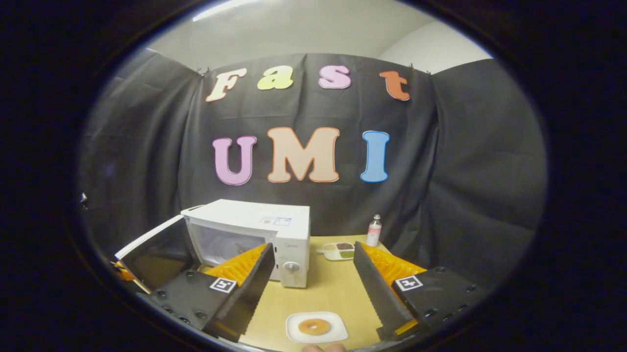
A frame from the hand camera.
Identify the one closer to the camera: the white box-shaped microwave oven located at (274, 230) or the point at (246, 85). -> Measured from the camera, the closer of the white box-shaped microwave oven located at (274, 230) and the point at (246, 85) is the white box-shaped microwave oven located at (274, 230).
Estimate the distance from the camera to the point at (293, 163). Roughly is fine. -> The scene depth at the point at (293, 163) is 32 inches.
depth from camera for the point at (378, 136)
Roughly is fine. -> Measured from the camera, the point at (378, 136) is 32 inches away.
For this image, determine the depth of the point at (210, 191). Roughly is fine. -> The range from the camera to the point at (210, 191) is 32 inches.
Now find how far the white box-shaped microwave oven located at (274, 230) is from the point at (360, 117). Roughly is fine. -> The Euclidean distance from the point at (360, 117) to the white box-shaped microwave oven located at (274, 230) measures 30 inches.
camera to the point at (360, 117) distance pls
Roughly is fine. -> The distance from the camera to the point at (360, 117) is 31 inches.
please estimate depth for the point at (337, 74)
Roughly is fine. -> Seen from the camera, the point at (337, 74) lies at a depth of 30 inches.
Estimate the camera's range to the point at (246, 185). Roughly is fine. -> In this image, the depth of the point at (246, 185) is roughly 32 inches.
